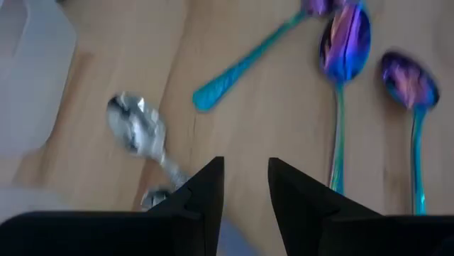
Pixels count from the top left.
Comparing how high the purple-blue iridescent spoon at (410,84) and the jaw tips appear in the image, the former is higher.
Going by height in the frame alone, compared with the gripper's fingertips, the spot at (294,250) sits lower.
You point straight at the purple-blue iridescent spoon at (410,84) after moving 5.5 inches right and 1.0 inches up.
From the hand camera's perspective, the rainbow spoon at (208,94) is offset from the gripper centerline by 0.7 inches up.
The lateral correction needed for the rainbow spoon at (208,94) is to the left.
